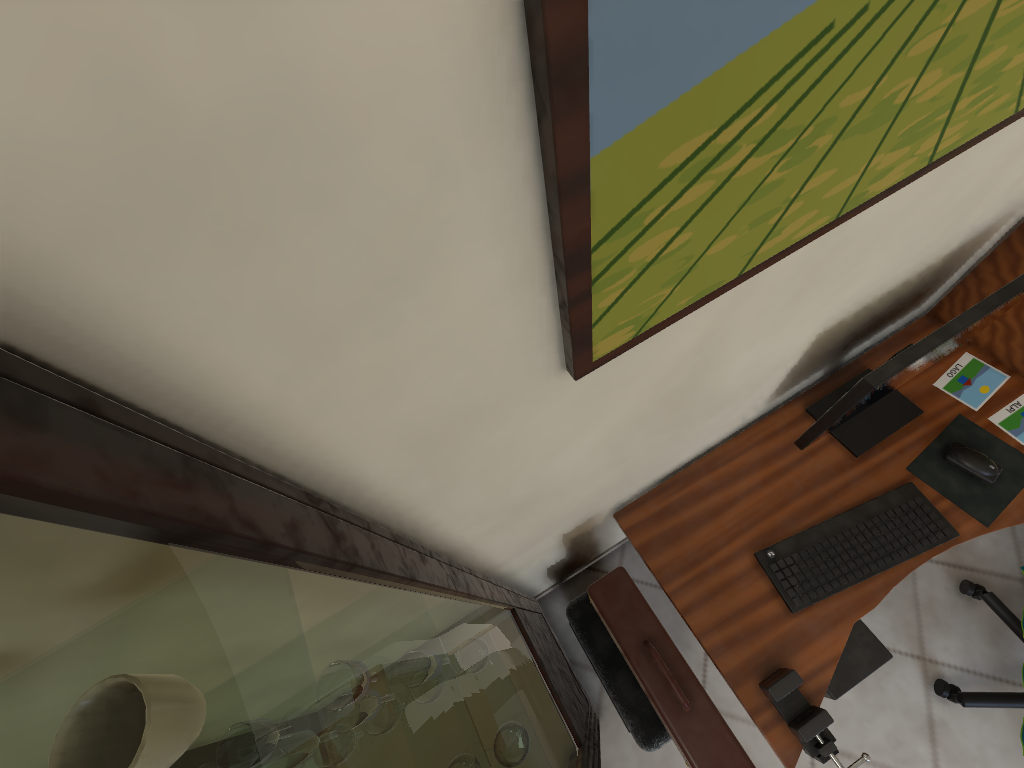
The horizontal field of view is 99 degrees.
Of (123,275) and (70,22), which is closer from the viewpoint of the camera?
(70,22)

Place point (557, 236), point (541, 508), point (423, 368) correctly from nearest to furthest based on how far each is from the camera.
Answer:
point (557, 236) < point (423, 368) < point (541, 508)

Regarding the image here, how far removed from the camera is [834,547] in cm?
99.6

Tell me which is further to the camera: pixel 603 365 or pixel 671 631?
pixel 671 631

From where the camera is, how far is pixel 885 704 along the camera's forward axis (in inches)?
56.02

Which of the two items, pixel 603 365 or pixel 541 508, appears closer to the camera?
pixel 603 365

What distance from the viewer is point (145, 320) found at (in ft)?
0.655

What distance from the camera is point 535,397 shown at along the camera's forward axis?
449 mm

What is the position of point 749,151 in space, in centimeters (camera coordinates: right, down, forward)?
(16.1, -15.7, 29.6)

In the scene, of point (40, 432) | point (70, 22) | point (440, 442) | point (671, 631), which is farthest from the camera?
point (671, 631)

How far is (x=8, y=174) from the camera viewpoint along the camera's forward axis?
14.4 centimetres

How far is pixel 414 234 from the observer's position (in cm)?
23.6

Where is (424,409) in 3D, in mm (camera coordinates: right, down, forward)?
(-73, 21, 365)

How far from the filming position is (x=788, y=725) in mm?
860

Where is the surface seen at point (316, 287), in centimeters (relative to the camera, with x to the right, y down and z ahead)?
(-10.3, -5.1, 23.1)

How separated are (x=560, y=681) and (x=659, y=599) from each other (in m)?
0.686

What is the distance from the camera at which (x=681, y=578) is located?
3.392 feet

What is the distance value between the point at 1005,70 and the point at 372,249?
22.78 inches

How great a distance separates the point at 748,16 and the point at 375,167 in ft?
0.653

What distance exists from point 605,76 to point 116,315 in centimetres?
24.5

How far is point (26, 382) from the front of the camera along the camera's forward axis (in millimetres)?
176

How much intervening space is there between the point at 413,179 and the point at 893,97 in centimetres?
38.0

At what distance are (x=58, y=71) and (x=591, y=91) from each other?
0.194 meters
